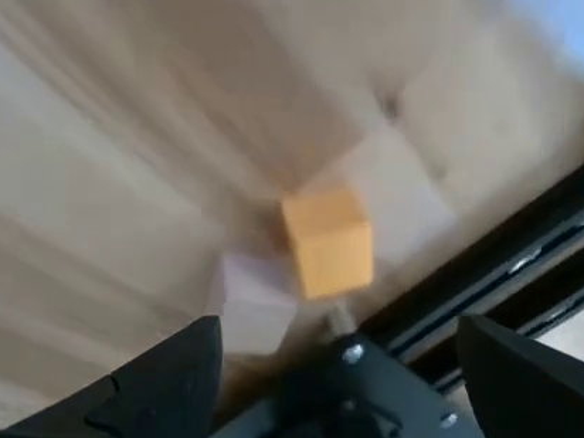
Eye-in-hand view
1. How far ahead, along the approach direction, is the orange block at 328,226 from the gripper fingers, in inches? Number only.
2.8
